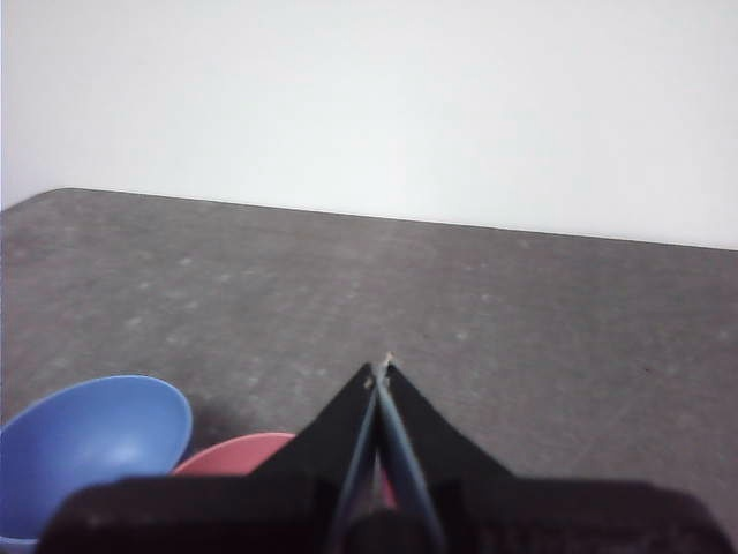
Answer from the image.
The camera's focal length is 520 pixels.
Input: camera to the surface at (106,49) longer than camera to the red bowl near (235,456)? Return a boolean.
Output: True
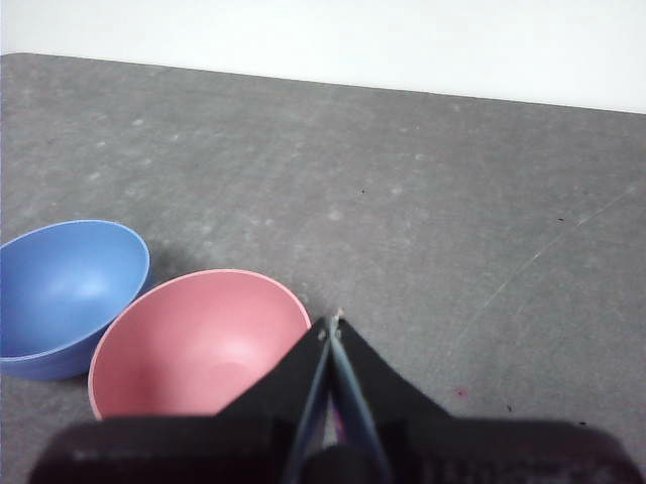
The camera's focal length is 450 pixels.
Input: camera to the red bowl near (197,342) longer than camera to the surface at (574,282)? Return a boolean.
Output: False
